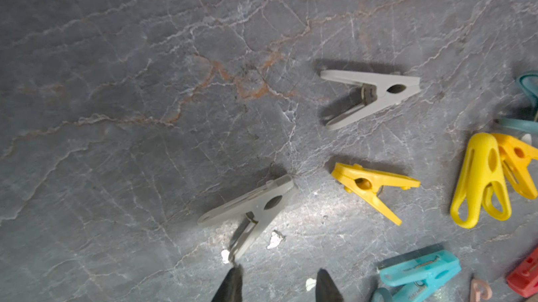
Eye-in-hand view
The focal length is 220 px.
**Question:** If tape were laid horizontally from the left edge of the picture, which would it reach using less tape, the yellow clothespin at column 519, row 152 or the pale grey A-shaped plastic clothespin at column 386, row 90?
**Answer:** The pale grey A-shaped plastic clothespin

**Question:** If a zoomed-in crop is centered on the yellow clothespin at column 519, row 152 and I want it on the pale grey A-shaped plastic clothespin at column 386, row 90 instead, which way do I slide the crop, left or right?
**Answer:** Left

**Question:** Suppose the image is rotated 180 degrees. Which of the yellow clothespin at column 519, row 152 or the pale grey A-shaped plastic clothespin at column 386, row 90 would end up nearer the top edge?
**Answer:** The yellow clothespin

